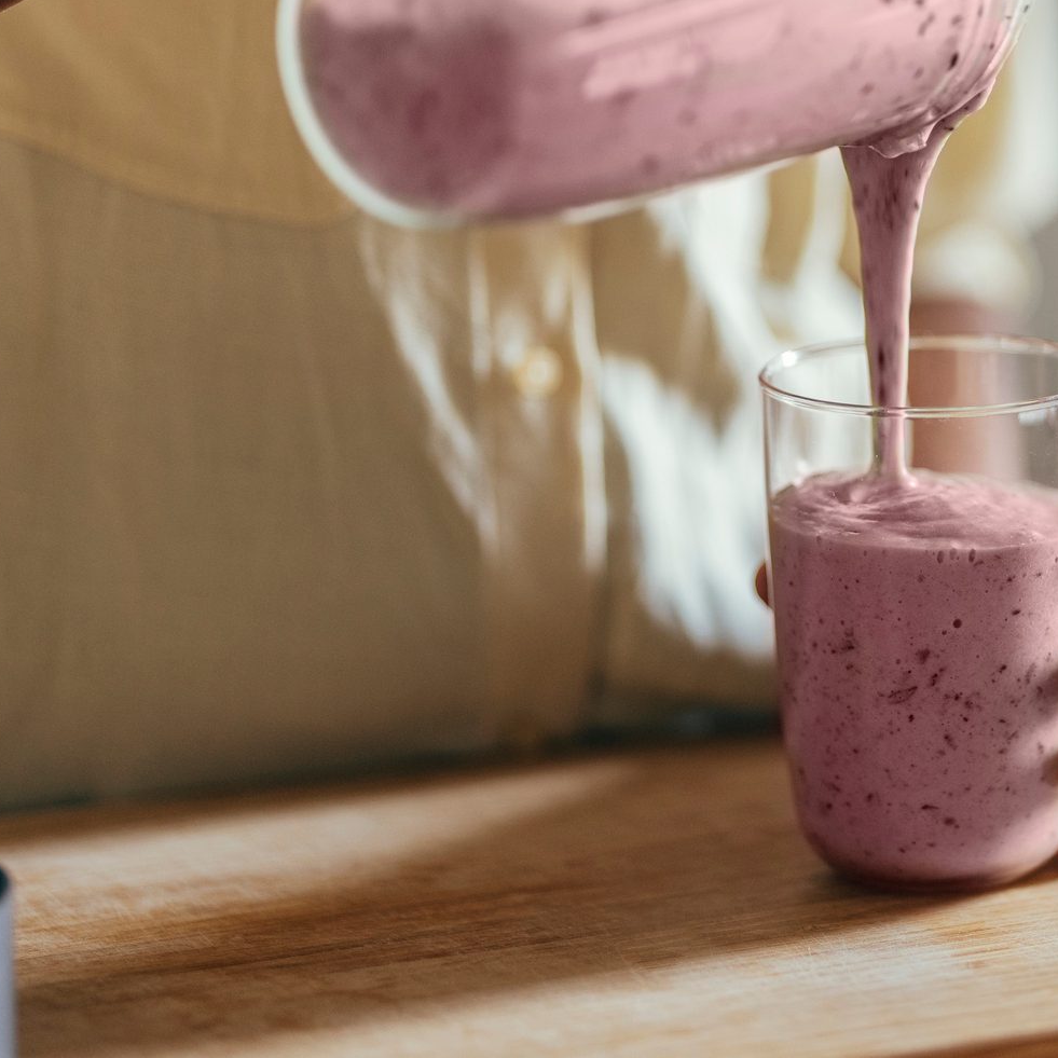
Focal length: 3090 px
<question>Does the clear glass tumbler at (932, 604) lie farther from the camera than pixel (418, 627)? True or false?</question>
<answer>False</answer>
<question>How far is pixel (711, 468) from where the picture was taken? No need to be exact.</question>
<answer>84 centimetres</answer>
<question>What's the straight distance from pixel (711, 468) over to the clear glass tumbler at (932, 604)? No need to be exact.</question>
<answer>16 centimetres</answer>
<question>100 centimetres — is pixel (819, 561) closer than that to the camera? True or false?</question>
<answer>True</answer>
